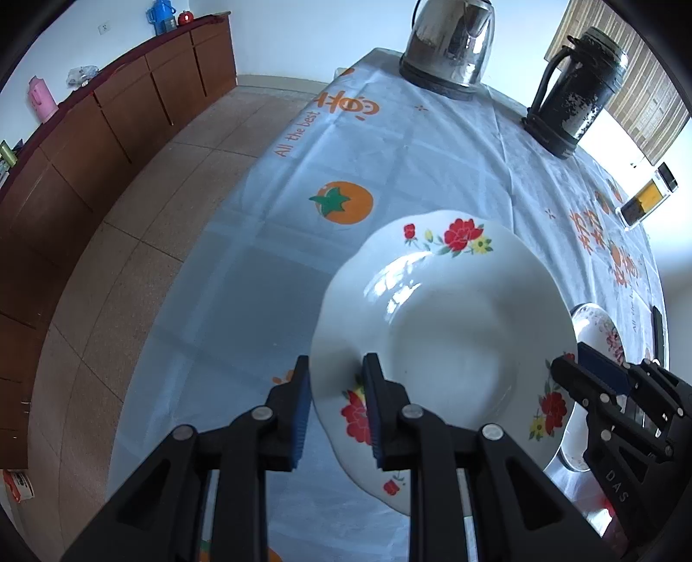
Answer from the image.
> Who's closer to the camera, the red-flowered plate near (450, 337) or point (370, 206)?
The red-flowered plate near (450, 337).
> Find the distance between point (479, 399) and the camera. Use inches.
5.4 in.
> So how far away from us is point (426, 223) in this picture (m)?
0.145 m.
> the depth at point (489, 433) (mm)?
63 mm.
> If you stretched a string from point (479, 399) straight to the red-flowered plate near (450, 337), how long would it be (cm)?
4.5 cm.
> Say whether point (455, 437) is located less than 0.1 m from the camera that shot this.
Yep.
